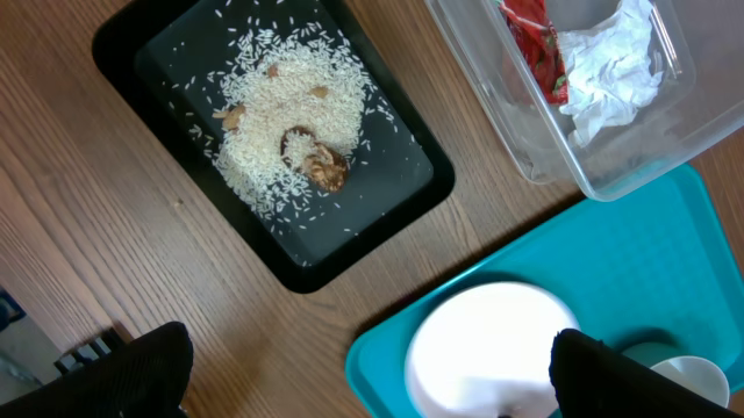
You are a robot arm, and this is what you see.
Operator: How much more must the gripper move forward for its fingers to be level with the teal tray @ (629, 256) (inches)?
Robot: Approximately 10.6 in
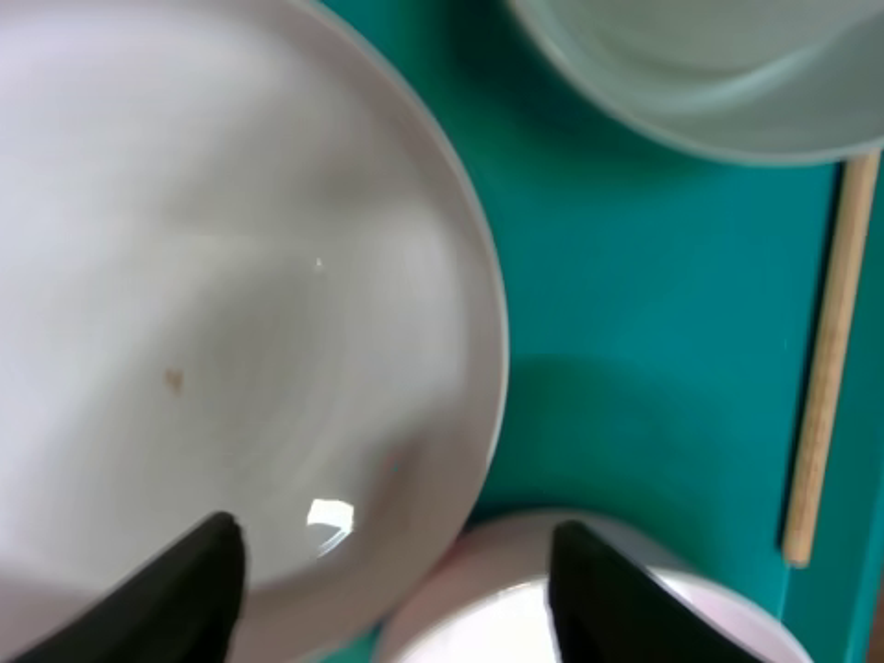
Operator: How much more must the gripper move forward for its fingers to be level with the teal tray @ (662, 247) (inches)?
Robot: Approximately 3.1 in
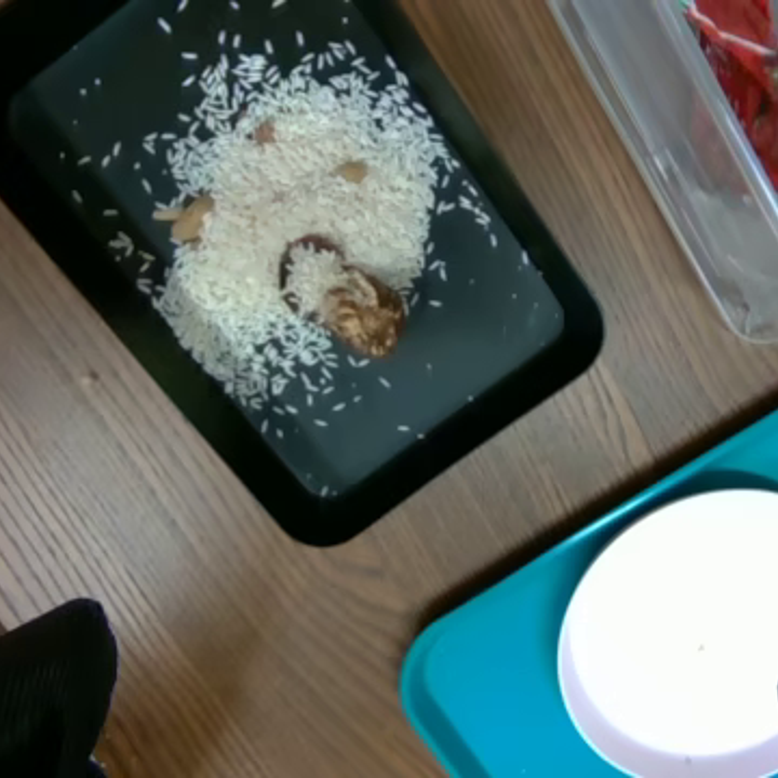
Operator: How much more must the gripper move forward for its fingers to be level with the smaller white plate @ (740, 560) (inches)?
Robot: Approximately 9.7 in
